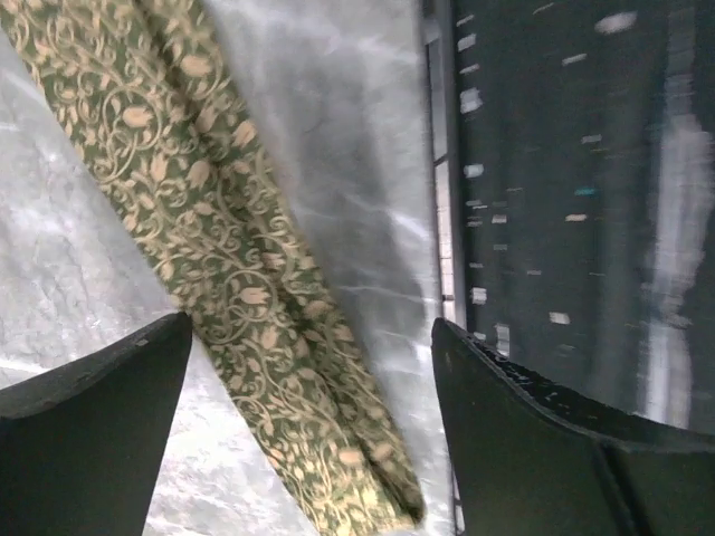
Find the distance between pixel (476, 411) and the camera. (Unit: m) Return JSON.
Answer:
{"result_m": 0.103}
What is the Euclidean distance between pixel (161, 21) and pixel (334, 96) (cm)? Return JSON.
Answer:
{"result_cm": 5.3}
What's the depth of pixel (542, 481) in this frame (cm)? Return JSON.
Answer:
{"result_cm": 7.3}
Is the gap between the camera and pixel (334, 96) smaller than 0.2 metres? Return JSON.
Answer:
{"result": true}
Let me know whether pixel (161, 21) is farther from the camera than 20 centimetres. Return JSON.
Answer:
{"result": false}
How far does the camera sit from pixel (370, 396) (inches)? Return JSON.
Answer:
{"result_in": 6.5}
